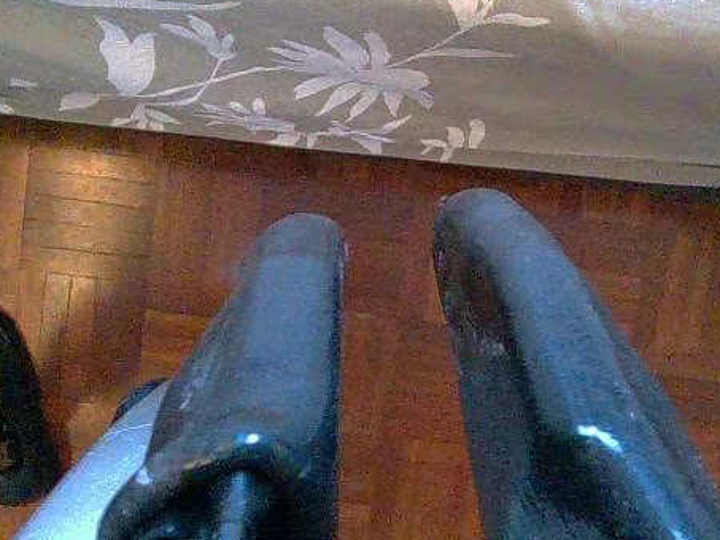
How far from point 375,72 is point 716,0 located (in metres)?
0.169

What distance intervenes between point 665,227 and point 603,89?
17.23 inches

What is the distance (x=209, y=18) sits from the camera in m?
0.313

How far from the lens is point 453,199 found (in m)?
0.096

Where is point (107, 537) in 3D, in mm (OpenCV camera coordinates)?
(-26, 28, 67)

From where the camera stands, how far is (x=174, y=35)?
335 millimetres

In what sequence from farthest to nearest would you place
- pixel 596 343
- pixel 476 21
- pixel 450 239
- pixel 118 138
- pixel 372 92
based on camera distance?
pixel 118 138 → pixel 372 92 → pixel 476 21 → pixel 450 239 → pixel 596 343

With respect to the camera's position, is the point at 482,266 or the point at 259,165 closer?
the point at 482,266

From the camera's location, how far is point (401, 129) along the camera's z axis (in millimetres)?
441

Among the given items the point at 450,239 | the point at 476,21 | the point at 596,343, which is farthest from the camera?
the point at 476,21

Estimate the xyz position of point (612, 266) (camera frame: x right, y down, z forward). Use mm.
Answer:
(284, -5, 710)

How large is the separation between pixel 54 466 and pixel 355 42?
0.568m

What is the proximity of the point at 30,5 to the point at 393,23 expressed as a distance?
17.8 centimetres

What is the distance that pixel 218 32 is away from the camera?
0.326 metres

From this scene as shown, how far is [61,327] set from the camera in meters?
0.668

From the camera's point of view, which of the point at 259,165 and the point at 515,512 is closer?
the point at 515,512

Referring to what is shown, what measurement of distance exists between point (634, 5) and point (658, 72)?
0.140 feet

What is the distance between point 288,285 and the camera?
6.9 centimetres

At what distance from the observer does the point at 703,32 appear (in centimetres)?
28.5

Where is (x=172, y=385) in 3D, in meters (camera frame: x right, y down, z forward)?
(-0.019, 0.012, 0.066)

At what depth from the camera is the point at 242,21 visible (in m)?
0.313

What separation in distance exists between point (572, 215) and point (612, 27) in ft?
1.404
